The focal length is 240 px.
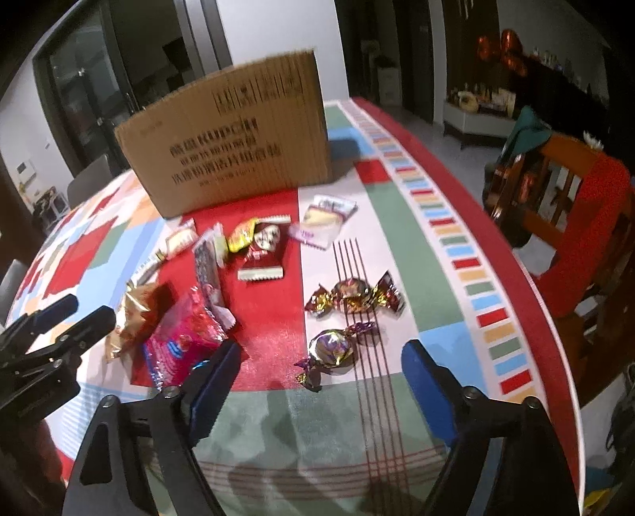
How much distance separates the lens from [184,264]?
0.22 m

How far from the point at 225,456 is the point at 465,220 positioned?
265 mm

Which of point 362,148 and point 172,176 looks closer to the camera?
point 172,176

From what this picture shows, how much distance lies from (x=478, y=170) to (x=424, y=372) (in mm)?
2044

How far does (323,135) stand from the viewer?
0.21 meters

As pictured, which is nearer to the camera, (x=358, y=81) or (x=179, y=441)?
(x=179, y=441)

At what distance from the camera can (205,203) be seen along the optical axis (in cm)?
26.7

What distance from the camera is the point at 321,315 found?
16.3 centimetres

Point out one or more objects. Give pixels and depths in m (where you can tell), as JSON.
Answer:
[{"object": "red cloth", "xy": [576, 222]}, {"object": "gold-brown wrapped candy", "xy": [353, 296], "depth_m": 0.147}, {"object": "pink packet", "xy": [181, 341], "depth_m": 0.132}, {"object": "purple-gold wrapped candy", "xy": [331, 349], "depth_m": 0.132}]

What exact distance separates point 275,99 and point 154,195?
19.2cm

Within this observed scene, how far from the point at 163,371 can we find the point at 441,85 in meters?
2.77

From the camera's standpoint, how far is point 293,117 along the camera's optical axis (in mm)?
193

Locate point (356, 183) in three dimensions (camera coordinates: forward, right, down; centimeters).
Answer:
(25.6, 3.8, -10.0)

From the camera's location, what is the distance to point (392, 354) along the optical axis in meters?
0.14

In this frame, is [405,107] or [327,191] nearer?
[327,191]

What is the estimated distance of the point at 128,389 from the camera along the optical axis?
0.461 feet

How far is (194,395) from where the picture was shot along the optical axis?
0.07m

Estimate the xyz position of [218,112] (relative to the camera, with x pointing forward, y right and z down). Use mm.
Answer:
(179, -96, -151)
